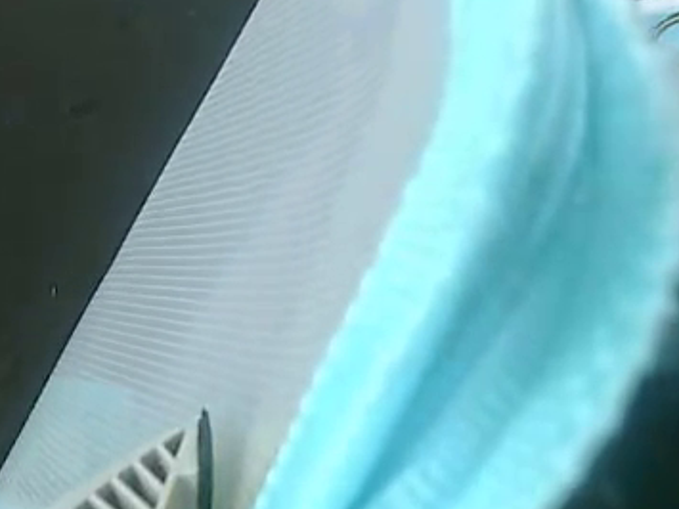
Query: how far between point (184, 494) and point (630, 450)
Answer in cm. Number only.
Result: 16.4
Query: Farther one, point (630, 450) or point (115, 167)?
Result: point (115, 167)
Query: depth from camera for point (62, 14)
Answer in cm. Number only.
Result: 42.8
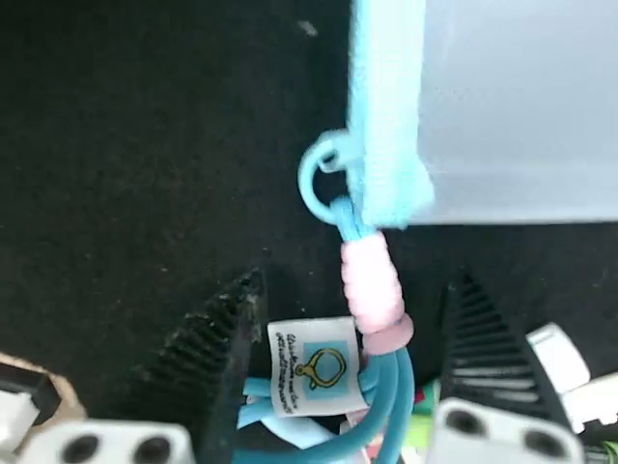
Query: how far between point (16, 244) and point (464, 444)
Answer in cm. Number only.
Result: 12.9
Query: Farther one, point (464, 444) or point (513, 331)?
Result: point (513, 331)
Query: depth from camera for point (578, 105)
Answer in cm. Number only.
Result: 12.3
